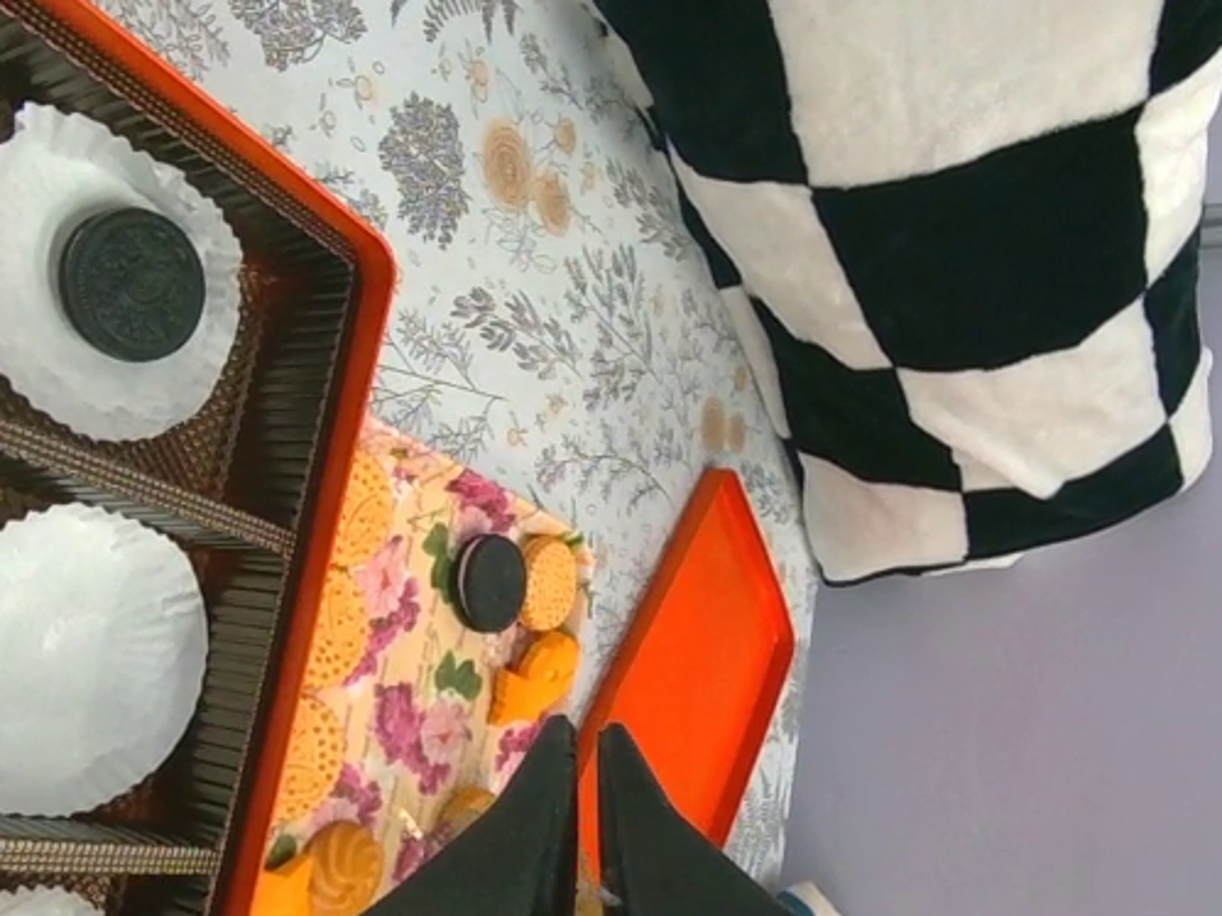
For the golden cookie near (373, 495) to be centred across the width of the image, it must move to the right.
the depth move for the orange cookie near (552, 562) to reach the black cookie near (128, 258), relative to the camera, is closer
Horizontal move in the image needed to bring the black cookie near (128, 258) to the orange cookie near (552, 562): right.
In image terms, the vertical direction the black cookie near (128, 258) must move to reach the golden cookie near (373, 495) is down.
